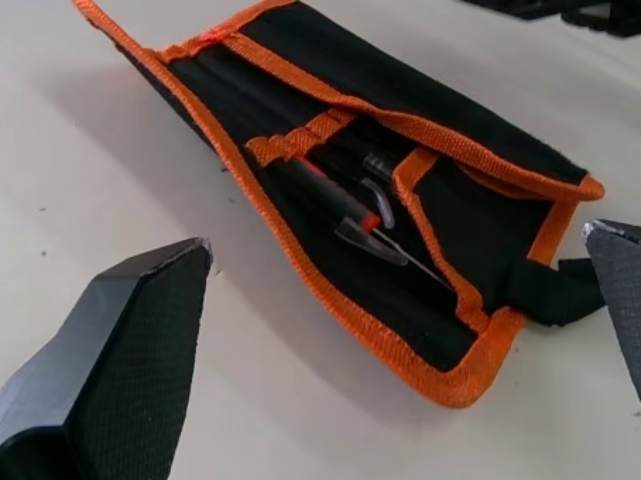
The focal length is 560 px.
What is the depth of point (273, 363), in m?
0.146
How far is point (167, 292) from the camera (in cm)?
8.0
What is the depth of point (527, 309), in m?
0.177
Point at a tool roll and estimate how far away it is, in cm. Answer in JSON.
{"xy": [417, 209], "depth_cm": 19.0}
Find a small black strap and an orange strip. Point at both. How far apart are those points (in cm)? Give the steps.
Small black strap: pixel (561, 297), depth ~ 18.2 cm
Orange strip: pixel (448, 141), depth ~ 21.5 cm
Difference in the image plane ~ 6.2 cm
Depth difference = 21.5 - 18.2 = 3.3 cm
Distance = sqrt(difference in the image plane**2 + depth difference**2) = sqrt(6.2**2 + 3.3**2) = 7.0 cm
